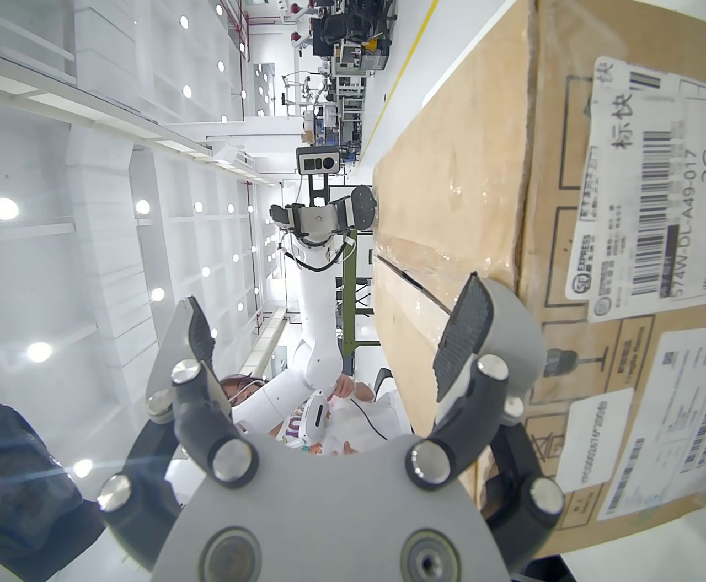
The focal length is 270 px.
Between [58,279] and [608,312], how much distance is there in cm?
506.3

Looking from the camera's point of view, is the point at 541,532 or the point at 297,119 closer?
the point at 541,532

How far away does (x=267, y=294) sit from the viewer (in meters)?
7.51

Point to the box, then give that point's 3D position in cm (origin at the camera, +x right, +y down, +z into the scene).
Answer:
(469,165), at (5.0, -4.5, 10.4)

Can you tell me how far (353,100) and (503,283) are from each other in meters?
6.38

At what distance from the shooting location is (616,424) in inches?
3.73

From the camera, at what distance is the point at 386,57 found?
3.58 metres

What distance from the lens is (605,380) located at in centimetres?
9.0

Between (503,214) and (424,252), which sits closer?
(503,214)

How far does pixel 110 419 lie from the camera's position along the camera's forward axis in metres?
3.78

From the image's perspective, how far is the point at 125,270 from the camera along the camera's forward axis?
13.639 ft

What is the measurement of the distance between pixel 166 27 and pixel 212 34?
135.4cm

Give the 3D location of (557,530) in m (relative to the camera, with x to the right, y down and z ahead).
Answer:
(0.102, 0.120, 0.108)

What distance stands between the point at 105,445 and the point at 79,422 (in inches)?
22.87

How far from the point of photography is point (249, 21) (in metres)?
5.87

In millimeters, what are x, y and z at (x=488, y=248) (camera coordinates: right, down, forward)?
(52, -11, 92)

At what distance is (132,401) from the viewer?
166.53 inches
